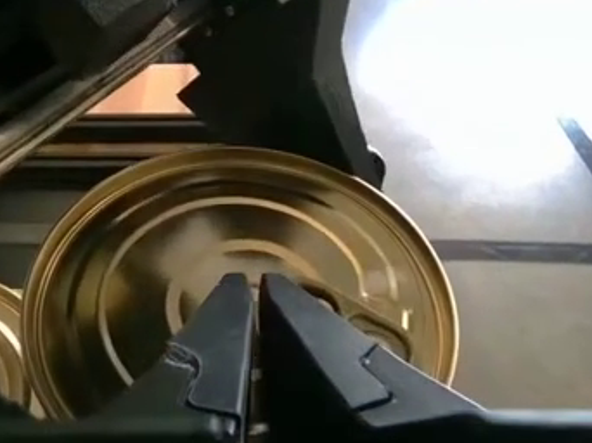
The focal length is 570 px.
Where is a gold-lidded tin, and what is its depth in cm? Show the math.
Position in the image: (212, 211)
Edges: (24, 293), (434, 255)
Apparent size = sqrt((434 - 24)**2 + (293 - 255)**2) = 412 px
True size ~ 9.0 cm
Distance from the camera = focal length * true size / apparent size = 570 * 9.0 / 412 = 12.5 cm
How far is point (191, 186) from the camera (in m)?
0.126
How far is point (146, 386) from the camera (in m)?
0.064
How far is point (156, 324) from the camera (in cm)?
11.7
